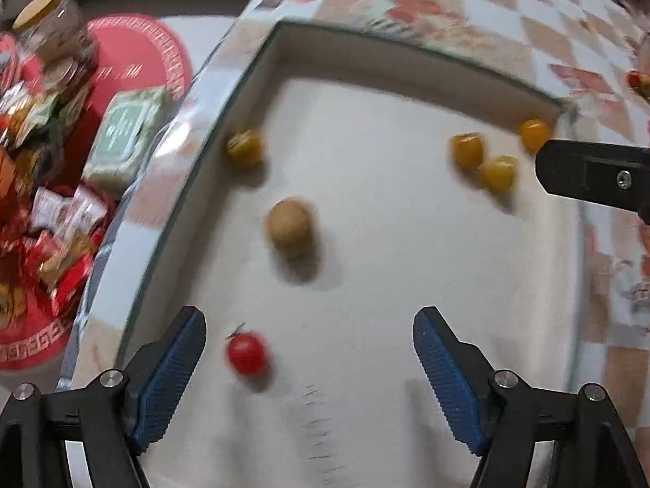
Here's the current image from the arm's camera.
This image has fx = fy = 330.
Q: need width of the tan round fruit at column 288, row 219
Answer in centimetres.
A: 2.2 cm
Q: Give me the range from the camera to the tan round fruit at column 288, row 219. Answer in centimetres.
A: 15.3 cm
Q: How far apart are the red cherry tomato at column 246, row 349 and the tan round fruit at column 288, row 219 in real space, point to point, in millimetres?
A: 62 mm
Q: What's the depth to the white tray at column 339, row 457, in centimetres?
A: 13.3 cm
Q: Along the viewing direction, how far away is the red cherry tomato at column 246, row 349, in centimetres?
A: 13.9 cm
